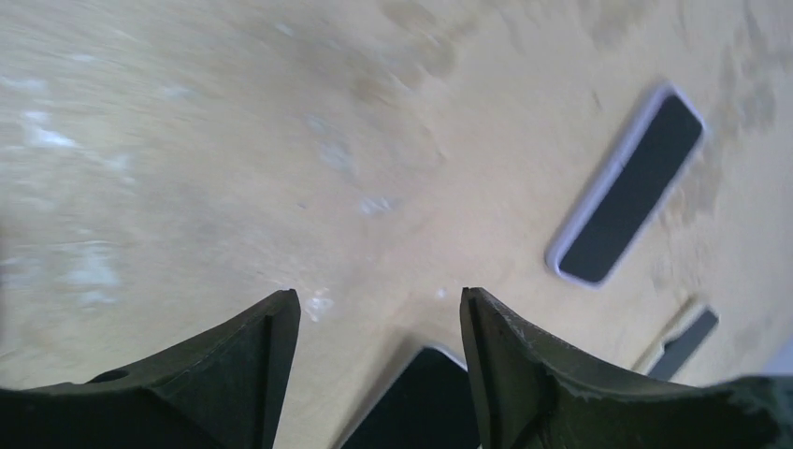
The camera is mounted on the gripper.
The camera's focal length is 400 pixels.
Operator: Figure out whether the phone at (645, 163) lies left or right of the hand.
Robot: right
Operator: After going 10 inches forward, am I still short of the phone at (645, 163)?
Robot: no
